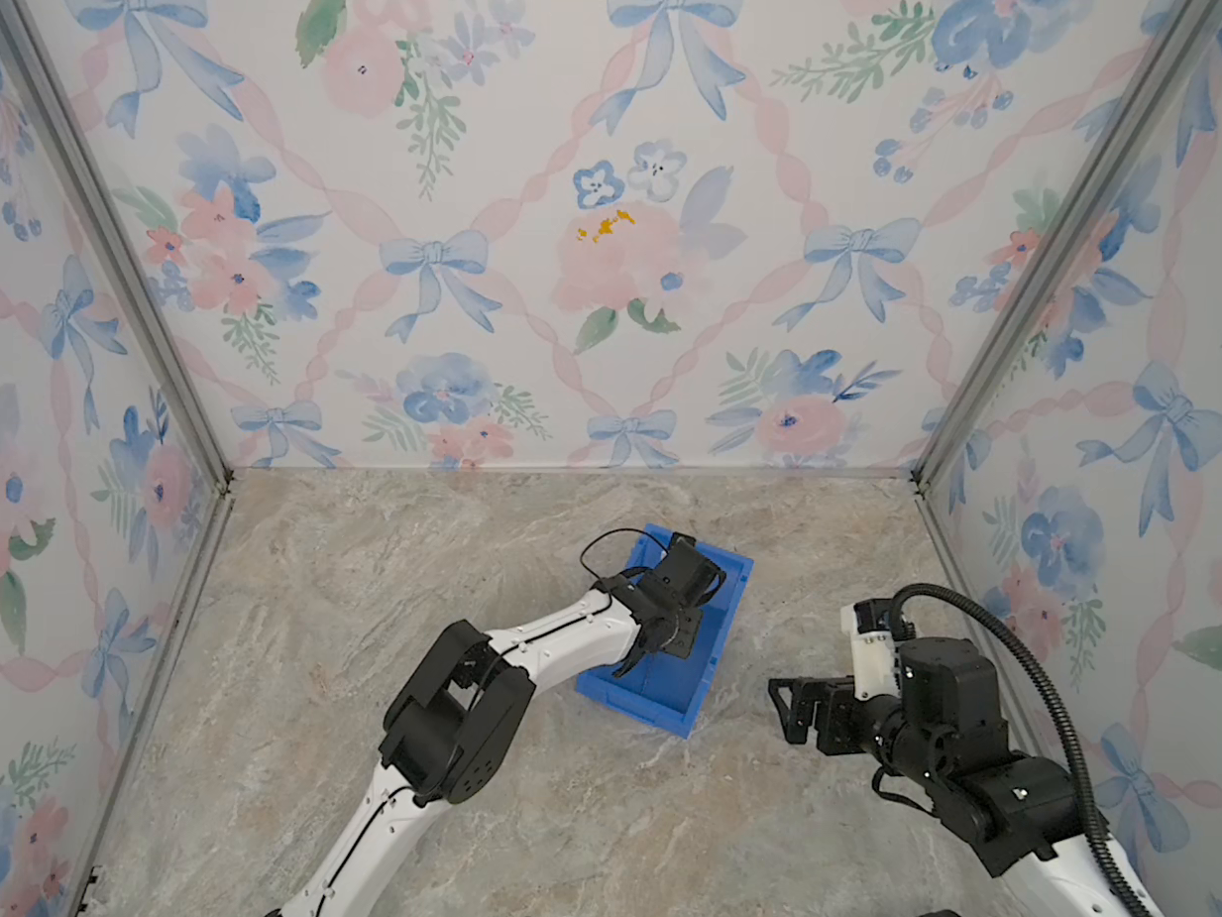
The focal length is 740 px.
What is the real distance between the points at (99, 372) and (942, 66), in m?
1.039
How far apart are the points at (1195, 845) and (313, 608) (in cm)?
107.2
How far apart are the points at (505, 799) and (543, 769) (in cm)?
5.9
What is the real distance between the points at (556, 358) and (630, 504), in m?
0.258
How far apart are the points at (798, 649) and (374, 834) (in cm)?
65.1
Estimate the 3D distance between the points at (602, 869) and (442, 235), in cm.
80.2
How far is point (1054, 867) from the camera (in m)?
0.489
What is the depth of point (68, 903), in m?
0.861
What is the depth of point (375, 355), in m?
1.089
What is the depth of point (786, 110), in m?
0.840
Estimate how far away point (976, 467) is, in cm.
114.0
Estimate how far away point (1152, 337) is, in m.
0.823
